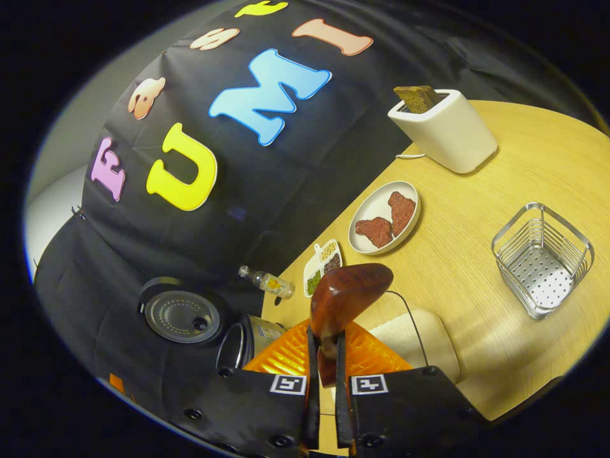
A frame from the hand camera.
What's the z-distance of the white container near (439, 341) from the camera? 170 millimetres
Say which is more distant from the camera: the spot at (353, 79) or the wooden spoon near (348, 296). The spot at (353, 79)
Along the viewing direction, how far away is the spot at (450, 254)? 259 millimetres
